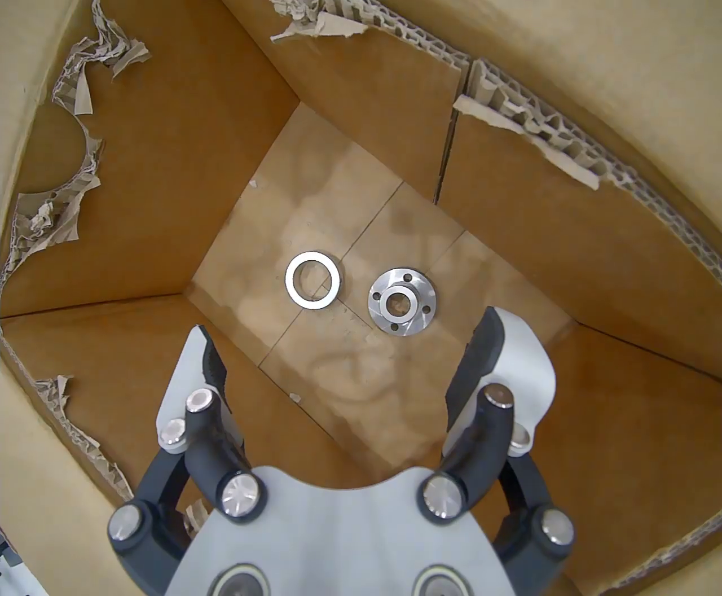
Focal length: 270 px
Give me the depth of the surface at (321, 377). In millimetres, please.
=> 263 mm
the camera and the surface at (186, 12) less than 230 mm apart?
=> Yes
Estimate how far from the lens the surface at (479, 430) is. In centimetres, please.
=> 7.1 cm
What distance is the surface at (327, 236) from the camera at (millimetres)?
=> 241 mm
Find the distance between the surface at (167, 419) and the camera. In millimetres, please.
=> 82 mm
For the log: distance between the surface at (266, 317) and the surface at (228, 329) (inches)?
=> 1.9 in
